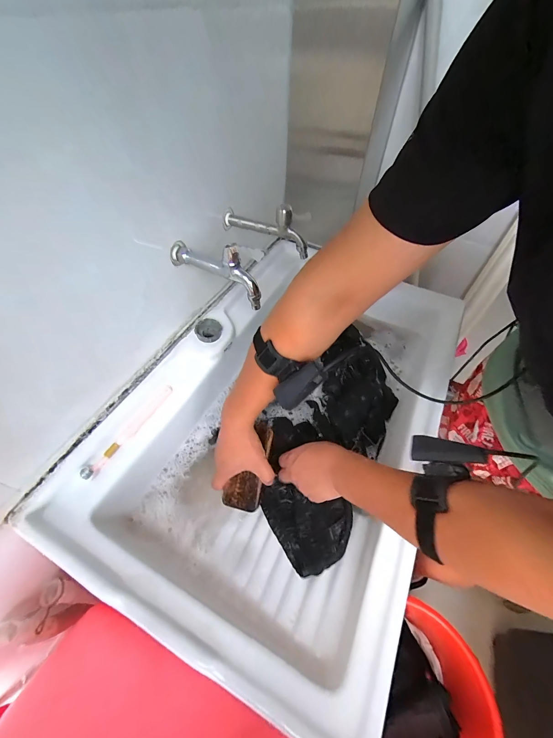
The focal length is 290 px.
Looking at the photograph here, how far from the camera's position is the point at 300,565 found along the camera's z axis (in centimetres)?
41.9

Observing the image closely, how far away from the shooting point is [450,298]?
697mm

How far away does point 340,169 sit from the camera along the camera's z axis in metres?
1.047

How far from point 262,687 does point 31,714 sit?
272 millimetres

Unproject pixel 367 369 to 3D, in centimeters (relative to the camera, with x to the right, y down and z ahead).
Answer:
(21.4, 0.2, 69.6)

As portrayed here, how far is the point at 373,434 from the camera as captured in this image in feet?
1.928

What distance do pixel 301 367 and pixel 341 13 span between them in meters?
0.942

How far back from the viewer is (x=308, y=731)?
303 mm

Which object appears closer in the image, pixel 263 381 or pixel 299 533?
pixel 263 381

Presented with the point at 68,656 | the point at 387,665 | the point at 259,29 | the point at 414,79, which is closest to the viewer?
the point at 387,665

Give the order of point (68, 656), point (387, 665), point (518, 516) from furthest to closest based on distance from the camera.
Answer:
point (68, 656) → point (387, 665) → point (518, 516)

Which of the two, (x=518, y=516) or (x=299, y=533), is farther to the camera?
(x=299, y=533)

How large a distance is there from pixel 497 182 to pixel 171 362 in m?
0.510

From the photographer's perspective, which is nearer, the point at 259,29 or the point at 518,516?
the point at 518,516

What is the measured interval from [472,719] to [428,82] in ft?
4.537

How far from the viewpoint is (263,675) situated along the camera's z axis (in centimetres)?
33.1

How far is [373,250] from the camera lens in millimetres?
299

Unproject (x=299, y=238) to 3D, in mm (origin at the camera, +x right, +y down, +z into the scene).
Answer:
(42, -239, 541)

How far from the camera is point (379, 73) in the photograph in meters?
0.947

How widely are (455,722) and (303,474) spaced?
2.456 feet

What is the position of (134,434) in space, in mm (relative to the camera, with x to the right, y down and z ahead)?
(-235, 108, 486)

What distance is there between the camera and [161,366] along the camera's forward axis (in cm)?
54.3

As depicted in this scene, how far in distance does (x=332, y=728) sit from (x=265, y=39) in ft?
3.092
